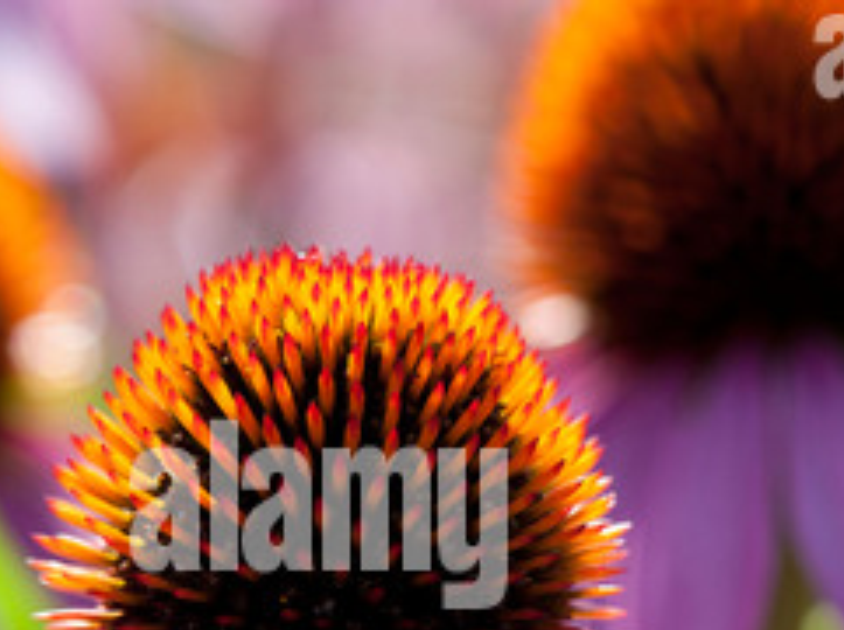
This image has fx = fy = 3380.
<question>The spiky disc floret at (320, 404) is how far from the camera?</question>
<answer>21.5 centimeters</answer>
